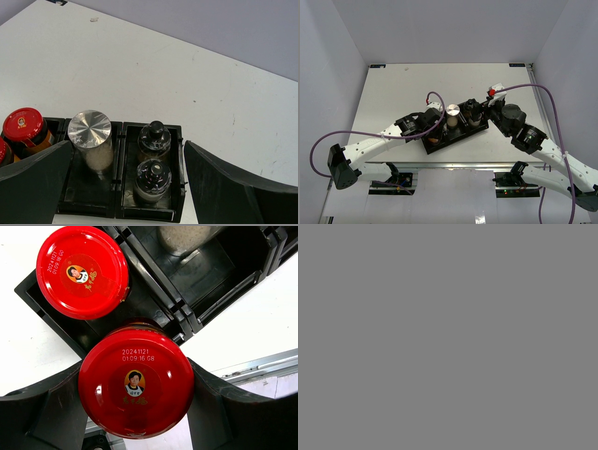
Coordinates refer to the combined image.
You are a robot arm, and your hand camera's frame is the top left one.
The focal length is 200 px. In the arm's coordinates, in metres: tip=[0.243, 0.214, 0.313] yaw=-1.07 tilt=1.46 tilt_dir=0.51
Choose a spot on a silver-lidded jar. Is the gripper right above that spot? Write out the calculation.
Silver-lidded jar: pixel (90, 130)
Where the gripper would land: (132, 207)
Gap right in the image ≈ -0.066 m
Gap up in the image ≈ 0.094 m
Image right, in the arm's axes = (cos(yaw), sin(yaw)) = (cos(-1.07), sin(-1.07)) = (0.480, -0.877)
Image up, in the arm's axes = (-sin(yaw), cos(yaw)) = (0.877, 0.480)
Move = gap right * image right + gap up * image up = -0.066 * (0.480, -0.877) + 0.094 * (0.877, 0.480) = (0.051, 0.103) m
New position = tip + move = (0.243, 0.214) + (0.051, 0.103) = (0.294, 0.317) m
Length of the move = sqrt(0.051^2 + 0.103^2) = 0.115 m
Lined up (within 0.02 m)? 0.115 >= 0.02, so no
